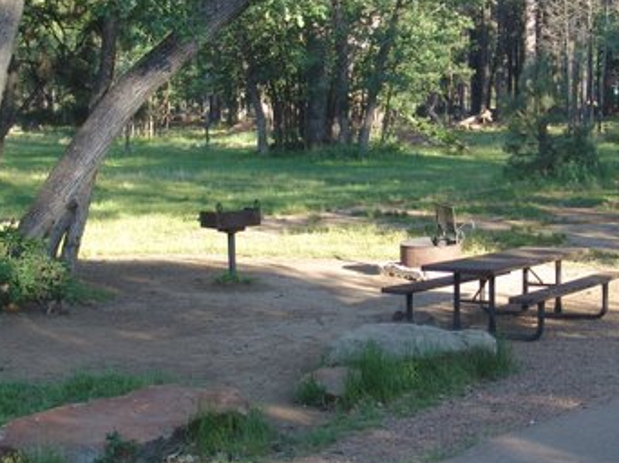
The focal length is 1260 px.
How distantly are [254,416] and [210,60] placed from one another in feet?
126

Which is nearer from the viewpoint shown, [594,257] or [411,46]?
[594,257]

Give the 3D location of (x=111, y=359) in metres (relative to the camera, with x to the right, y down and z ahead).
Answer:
(-1.66, 1.07, 10.65)

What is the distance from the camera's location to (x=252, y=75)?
47579mm

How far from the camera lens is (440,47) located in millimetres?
47286

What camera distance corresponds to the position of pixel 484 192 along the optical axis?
93.5 feet

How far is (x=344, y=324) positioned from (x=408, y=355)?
9.59 ft

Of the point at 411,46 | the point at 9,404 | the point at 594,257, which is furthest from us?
the point at 411,46

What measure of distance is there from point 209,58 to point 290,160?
16.5ft

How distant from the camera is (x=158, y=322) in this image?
41.1 ft

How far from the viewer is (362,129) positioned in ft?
153

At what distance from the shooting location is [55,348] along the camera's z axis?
11.1 metres

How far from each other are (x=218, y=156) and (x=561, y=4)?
804 inches

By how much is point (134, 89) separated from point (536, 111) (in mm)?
18161

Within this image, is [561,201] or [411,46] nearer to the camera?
[561,201]

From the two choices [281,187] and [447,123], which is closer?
[281,187]

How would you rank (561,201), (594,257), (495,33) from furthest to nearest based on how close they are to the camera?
(495,33), (561,201), (594,257)

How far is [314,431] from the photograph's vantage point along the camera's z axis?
7983 millimetres

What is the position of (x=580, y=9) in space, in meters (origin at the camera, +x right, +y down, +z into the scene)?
(12.65, -10.37, 58.21)

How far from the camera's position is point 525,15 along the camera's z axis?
202 ft

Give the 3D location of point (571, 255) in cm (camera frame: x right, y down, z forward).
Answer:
(358, 34, 1708)

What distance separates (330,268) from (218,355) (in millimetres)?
5977

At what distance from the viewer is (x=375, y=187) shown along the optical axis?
32.0m
